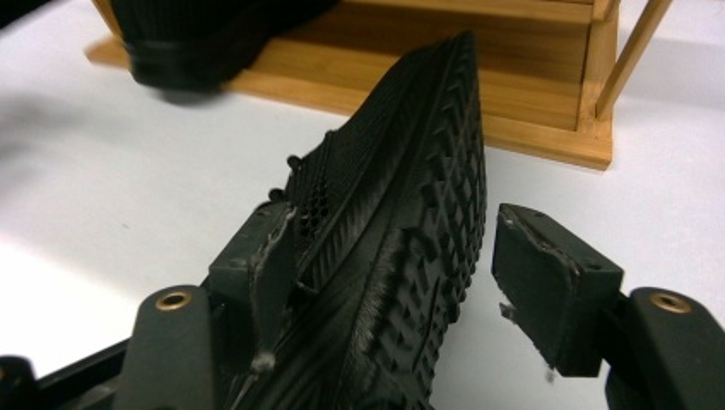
Prompt: Camera-to-point (267, 130) range? Use cm.
Response: ~27.9 centimeters

Prompt: Please give distance of point (45, 246) from point (667, 301). Use cm.
Response: ~30.3 centimeters

Prompt: Find the distance between point (267, 130) and point (88, 333). Use cm.
Response: ~16.7 centimeters

Prompt: is the camera less than 33 centimeters away from point (45, 246)
(Y/N)
Response: Y

Prompt: Could you estimate how far point (88, 333) is from the camera? Use cm.
Response: ~19.4 centimeters

